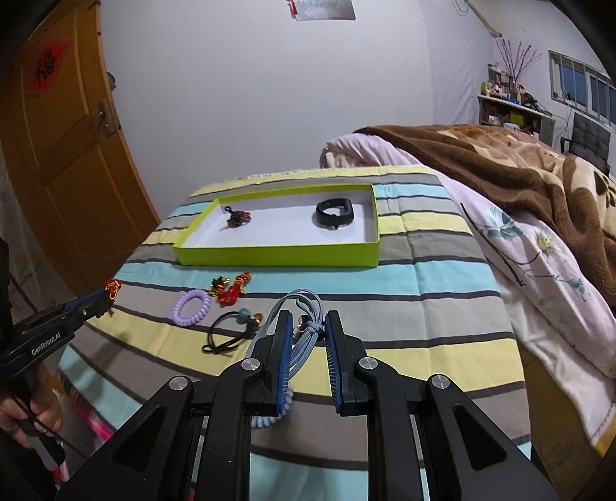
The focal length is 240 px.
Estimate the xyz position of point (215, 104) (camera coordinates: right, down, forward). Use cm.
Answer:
(-50.2, -85.5, 104.3)

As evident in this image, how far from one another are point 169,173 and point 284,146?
0.718 meters

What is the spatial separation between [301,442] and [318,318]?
0.099m

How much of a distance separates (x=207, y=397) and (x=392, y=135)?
2.545 ft

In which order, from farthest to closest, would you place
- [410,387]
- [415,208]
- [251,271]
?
[415,208] → [251,271] → [410,387]

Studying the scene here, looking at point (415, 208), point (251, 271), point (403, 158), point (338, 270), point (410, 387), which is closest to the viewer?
point (410, 387)

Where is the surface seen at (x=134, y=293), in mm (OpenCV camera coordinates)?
(-267, 53, 295)

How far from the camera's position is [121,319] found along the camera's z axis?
25.5 cm

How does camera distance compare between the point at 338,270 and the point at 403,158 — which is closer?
the point at 338,270

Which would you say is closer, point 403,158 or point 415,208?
point 415,208

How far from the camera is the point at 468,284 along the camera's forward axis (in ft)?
0.681

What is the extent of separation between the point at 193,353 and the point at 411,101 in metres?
1.873

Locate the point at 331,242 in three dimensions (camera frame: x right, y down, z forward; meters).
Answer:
(0.032, -0.021, 0.300)

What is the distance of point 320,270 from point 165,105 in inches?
53.47

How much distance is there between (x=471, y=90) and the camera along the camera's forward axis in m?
1.327

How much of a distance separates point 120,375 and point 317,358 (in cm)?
23.0

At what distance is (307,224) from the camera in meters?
0.343

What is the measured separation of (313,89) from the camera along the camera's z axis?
114.1 cm

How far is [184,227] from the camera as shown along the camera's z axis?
1.383 feet

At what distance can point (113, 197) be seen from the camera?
855 mm

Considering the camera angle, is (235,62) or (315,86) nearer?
(235,62)

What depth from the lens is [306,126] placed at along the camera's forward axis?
127.6 cm

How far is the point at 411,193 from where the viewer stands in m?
0.361
